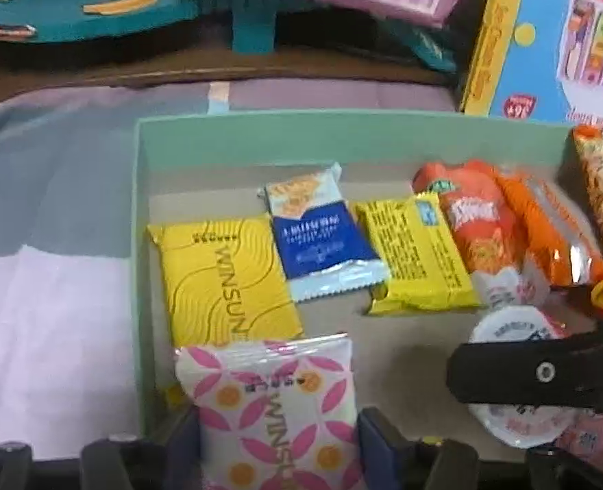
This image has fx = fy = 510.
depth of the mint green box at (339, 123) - 29.7 cm
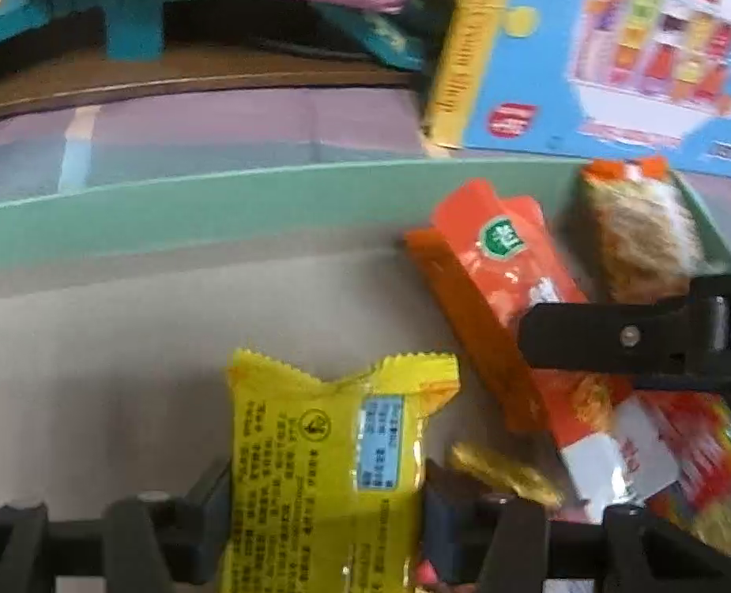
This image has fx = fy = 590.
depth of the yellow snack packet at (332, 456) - 14.1 cm
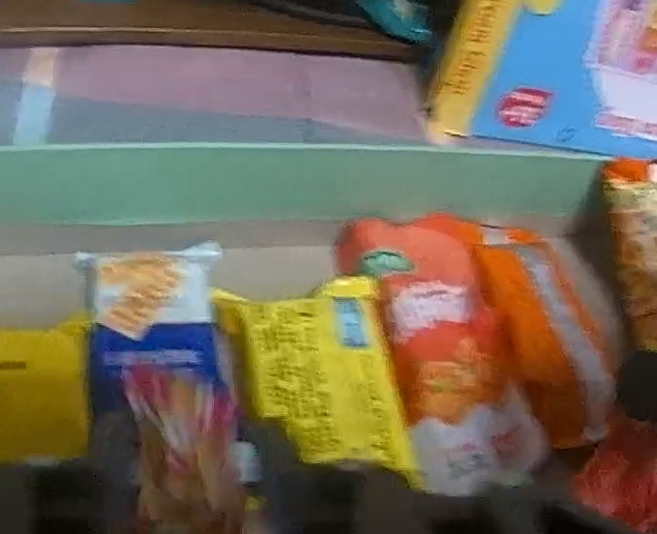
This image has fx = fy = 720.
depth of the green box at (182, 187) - 25.4 cm
